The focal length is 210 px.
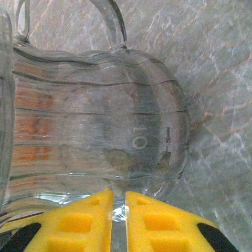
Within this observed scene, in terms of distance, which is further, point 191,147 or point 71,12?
point 71,12

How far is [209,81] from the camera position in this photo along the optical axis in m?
0.113

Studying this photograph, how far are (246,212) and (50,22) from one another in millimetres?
290

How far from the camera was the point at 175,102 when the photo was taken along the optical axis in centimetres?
11.6

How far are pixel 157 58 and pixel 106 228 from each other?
11.0 centimetres

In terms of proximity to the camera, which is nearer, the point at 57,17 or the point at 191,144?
the point at 191,144

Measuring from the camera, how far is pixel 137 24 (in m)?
0.154

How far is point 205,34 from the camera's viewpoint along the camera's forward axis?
117mm

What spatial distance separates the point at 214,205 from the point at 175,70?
0.080 m

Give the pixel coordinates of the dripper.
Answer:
(100, 126)

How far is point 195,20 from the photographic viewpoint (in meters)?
0.121

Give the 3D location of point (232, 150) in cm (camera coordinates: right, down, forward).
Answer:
(5.3, 1.2, 10.3)

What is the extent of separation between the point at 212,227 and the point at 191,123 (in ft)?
0.217

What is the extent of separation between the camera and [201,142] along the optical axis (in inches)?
4.50

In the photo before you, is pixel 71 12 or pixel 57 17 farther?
pixel 57 17

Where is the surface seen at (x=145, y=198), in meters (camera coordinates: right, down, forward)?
(0.008, 0.029, 0.082)

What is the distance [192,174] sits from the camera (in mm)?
117

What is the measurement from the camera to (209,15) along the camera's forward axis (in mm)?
116
